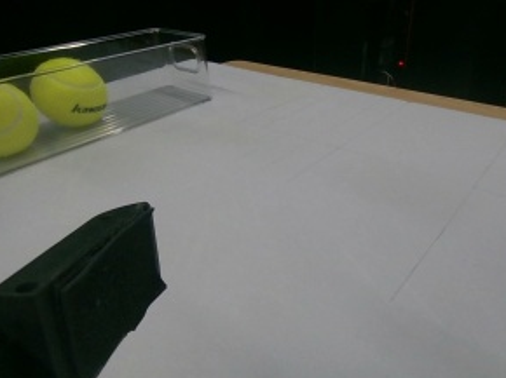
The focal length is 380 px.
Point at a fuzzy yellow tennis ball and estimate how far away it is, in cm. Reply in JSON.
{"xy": [68, 89], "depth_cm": 33.2}
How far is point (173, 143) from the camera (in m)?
0.355
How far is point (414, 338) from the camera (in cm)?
17.5
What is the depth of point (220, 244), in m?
0.233
